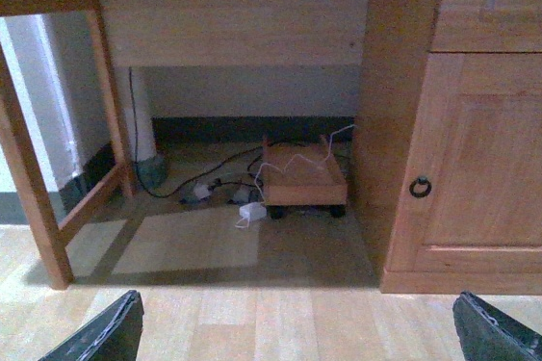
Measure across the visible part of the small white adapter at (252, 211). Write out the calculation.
Actual size ≈ 7.9 cm
Edges: (241, 216), (265, 207)
Apparent size = sqrt((265 - 241)^2 + (216 - 207)^2) = 26 px
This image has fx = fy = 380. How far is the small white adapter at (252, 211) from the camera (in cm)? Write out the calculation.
Distance = focal length * actual size / apparent size = 380 * 7.9 / 26 = 115.5 cm
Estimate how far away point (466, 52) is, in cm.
64.5
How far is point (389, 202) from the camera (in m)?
0.85
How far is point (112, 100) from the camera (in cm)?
113.7
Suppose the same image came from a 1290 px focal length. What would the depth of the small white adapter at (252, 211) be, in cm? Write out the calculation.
Distance = focal length * actual size / apparent size = 1290 * 7.9 / 26 = 392.0 cm
